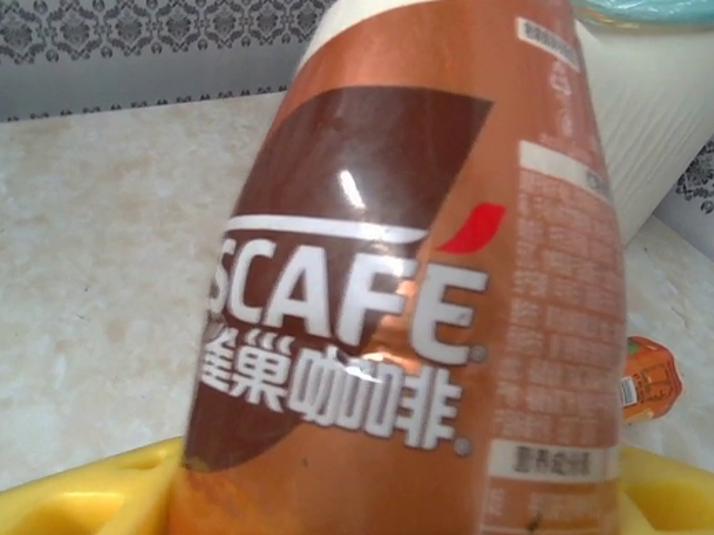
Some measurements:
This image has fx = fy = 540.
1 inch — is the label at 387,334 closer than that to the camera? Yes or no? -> no
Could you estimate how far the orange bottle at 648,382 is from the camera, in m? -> 0.388
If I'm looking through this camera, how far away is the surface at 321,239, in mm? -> 62
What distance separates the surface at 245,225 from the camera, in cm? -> 7.0
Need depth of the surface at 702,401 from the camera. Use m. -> 0.458
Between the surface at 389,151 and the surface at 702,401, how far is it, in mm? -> 507
